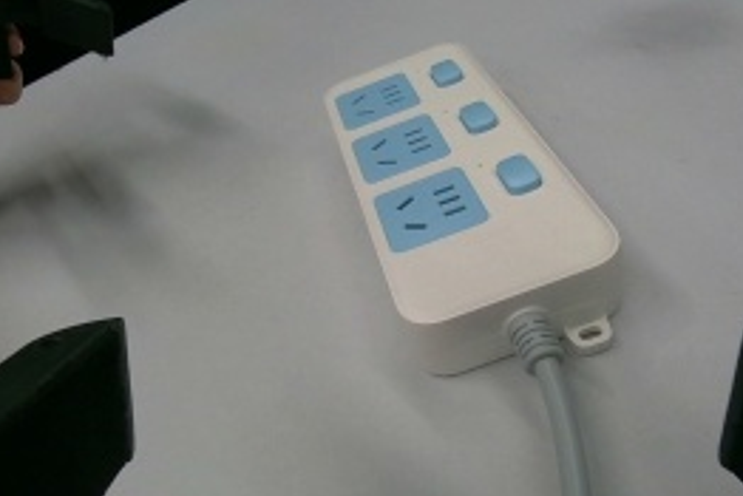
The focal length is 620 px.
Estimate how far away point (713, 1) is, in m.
0.300
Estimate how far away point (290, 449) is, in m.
0.199
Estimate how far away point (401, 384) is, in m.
0.203
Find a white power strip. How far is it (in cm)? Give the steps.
Pixel: (494, 236)
Endpoints: (375, 249), (572, 178)
Apparent size = √((572 - 375)² + (249 - 178)²) = 209 px
Physical size ≈ 6.9 cm
Distance from the camera = focal length × physical size / apparent size = 620 × 6.9 / 209 = 20.5 cm
